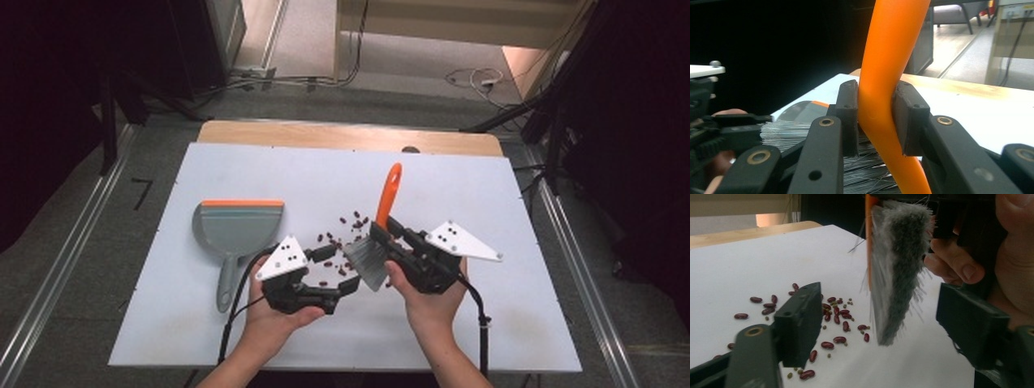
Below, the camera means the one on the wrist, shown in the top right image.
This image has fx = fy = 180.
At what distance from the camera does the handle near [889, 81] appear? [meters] 0.086
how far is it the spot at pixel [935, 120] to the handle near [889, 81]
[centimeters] 2.8
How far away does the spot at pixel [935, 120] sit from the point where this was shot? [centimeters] 7.3
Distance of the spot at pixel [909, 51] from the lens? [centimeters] 8.4
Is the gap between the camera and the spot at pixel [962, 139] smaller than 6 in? Yes
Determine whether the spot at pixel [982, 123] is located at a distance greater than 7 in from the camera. Yes
